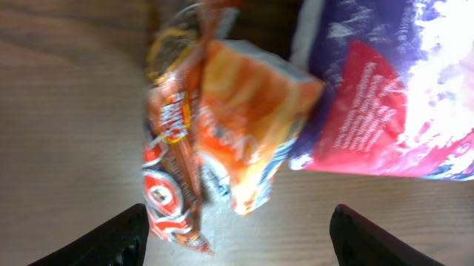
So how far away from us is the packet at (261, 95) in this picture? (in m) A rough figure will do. Estimated at 0.09m.
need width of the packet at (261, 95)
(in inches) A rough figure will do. Close to 2in.
